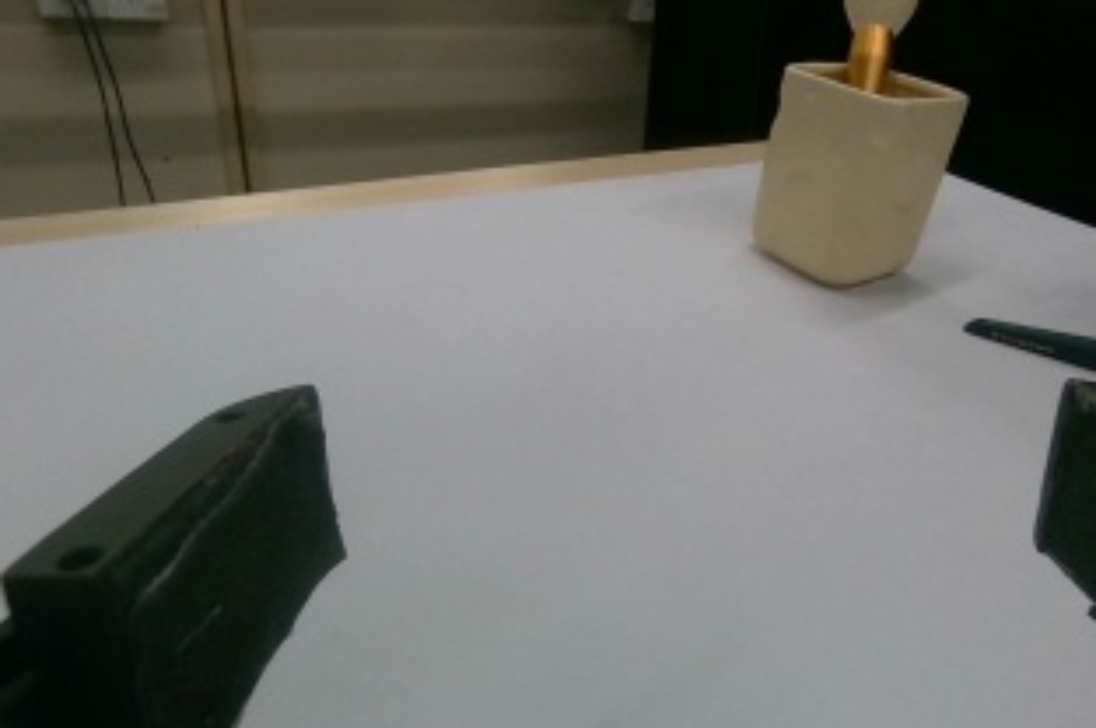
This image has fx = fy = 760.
Does the cream holder @ x=859, y=148 fit in 14 cm of space side to side? (Y/N)
Answer: Y.
Looking at this photo, what's the depth of the large makeup brush @ x=873, y=19? I need it in centimetres. A rough figure will do. Tell me briefly.
Answer: Close to 43 cm.
What's the as-the-crow-flies distance from the large makeup brush @ x=873, y=19 to the cream holder @ x=859, y=148? I need it in centimetres. A rough figure will do. Tell me briefly.
Answer: Roughly 10 cm.
Please report the distance between the lens and the cream holder @ x=859, y=148. I need it in centimetres. A rough figure will do. Tell me briefly.
Answer: Approximately 39 cm.
